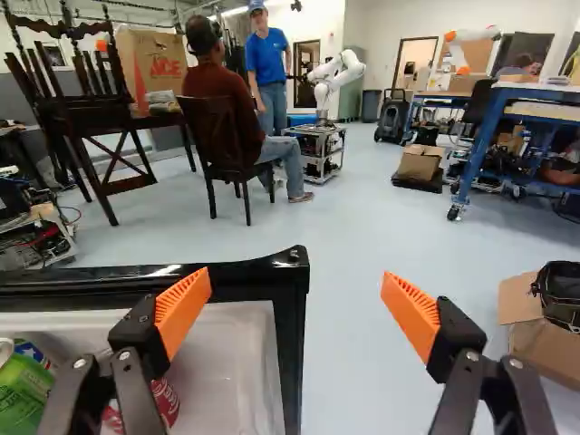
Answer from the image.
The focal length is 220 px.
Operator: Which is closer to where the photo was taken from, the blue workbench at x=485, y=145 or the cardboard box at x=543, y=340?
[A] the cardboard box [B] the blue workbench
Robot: A
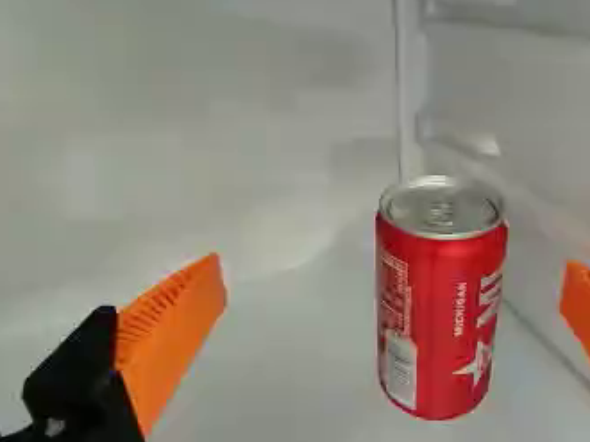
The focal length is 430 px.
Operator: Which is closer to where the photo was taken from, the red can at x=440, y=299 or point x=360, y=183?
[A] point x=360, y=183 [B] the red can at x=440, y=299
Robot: B
